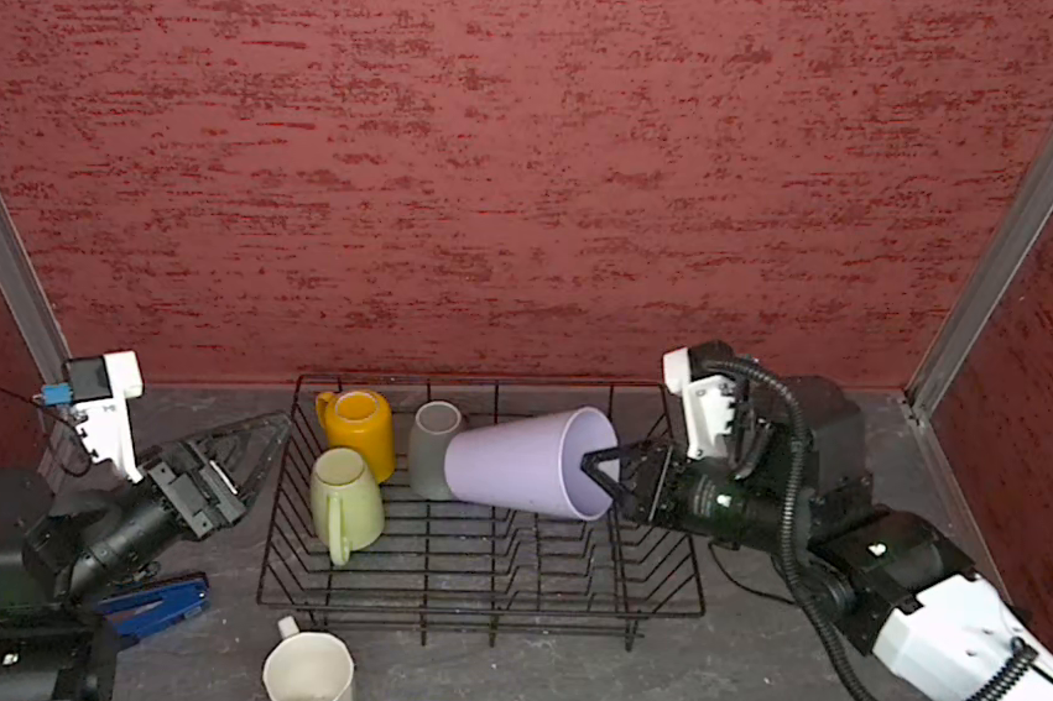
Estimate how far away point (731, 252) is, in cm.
109.5
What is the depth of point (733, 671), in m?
0.98
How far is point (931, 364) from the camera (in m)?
1.22
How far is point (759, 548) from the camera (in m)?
0.63
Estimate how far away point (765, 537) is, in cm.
61.7
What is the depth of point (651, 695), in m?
0.96
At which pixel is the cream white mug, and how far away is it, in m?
(308, 676), 0.902 m
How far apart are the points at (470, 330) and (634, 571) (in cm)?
39.2
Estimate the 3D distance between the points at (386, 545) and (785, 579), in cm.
57.5
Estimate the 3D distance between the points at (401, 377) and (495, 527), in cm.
31.4
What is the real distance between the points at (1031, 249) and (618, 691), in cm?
72.4
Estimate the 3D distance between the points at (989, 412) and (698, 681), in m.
0.54
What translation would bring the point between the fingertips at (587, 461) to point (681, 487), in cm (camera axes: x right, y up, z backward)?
5.7, -2.1, 8.8
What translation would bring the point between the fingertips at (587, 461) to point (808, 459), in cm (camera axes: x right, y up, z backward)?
11.4, -0.2, 18.3
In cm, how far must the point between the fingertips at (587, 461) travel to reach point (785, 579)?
22.4
